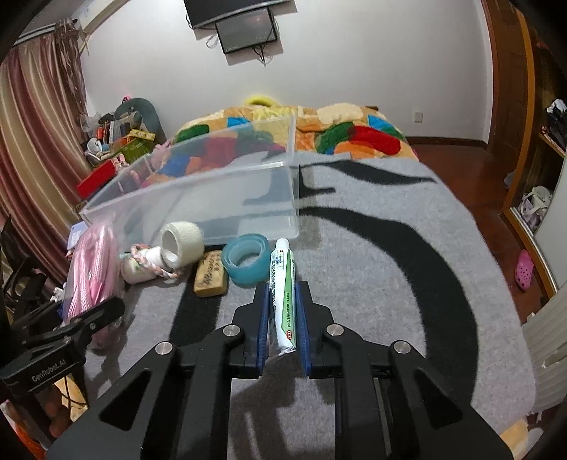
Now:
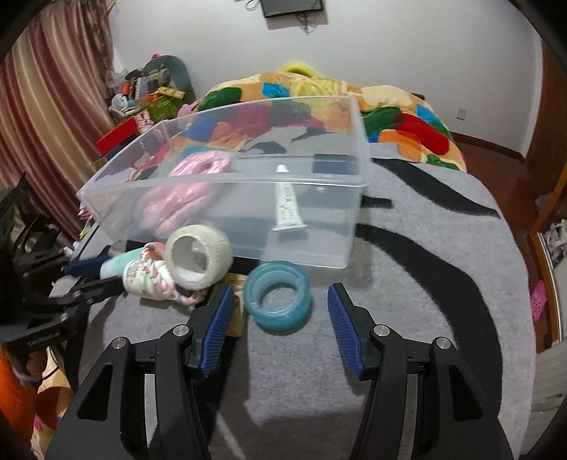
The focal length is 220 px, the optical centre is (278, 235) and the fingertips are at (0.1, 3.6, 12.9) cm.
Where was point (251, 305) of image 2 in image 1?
[228, 265]
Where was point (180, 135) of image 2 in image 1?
[157, 173]
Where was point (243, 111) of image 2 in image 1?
[212, 145]
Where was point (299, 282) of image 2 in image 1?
[260, 245]
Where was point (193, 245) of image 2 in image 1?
[174, 238]
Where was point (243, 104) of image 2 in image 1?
[210, 136]
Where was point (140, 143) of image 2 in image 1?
[119, 184]
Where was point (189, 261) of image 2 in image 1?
[173, 249]
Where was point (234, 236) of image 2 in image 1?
[205, 228]
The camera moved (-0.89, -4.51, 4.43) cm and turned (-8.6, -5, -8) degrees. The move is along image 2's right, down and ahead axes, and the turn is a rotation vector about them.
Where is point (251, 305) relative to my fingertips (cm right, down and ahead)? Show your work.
Same point in image 1: (228, 265)
Lens distortion: small
With the camera's turn undone = (228, 265) rotated by (8.6, 5, 8) degrees = (247, 226)
Shift in y = 226 − 305 = -79 px
Pixels from centre = 226 − 235 = -9 px
Depth = (focal length × move down − pixels from centre × move ahead) ÷ shift = (220 × (-4.51) − (-9) × 4.43) ÷ (-79) = (-992.2 − (-39.87)) ÷ (-79) = -952.33 ÷ (-79) = 12.1 cm
Right of the camera ≈ -1.5 cm
Down from the camera ≈ 4.1 cm
From the fingertips = (right, down, depth) − fingertips = (-1.5, 4.1, 12.1) − (0.1, 3.6, 12.9) = (-1.6, 0.5, -0.8) cm
If I closed now, would that point be between the fingertips? yes
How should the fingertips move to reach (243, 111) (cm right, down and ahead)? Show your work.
Same point in image 1: (212, 145)
Lens distortion: too large to triangulate
Depth by eye ≈ 21.6 cm
Right of the camera ≈ -3.9 cm
Down from the camera ≈ -13.9 cm
From the fingertips = (right, down, depth) − fingertips = (-3.9, -13.9, 21.6) − (0.1, 3.6, 12.9) = (-4.0, -17.5, 8.7) cm
If I closed now, would that point be between the fingertips? no
